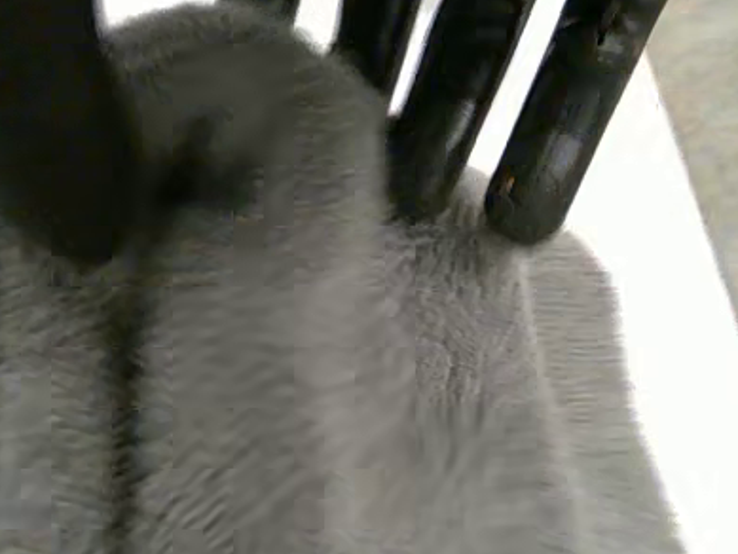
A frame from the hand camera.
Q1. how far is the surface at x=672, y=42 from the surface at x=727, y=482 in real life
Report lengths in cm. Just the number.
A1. 48.3

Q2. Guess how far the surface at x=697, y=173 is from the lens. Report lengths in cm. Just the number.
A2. 74.7

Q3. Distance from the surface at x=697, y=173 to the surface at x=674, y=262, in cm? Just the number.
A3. 18.6

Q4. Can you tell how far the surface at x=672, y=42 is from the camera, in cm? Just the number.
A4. 80.4

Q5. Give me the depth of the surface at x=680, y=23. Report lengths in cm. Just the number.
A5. 80.5

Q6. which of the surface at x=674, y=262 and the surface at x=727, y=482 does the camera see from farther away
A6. surface at x=674, y=262

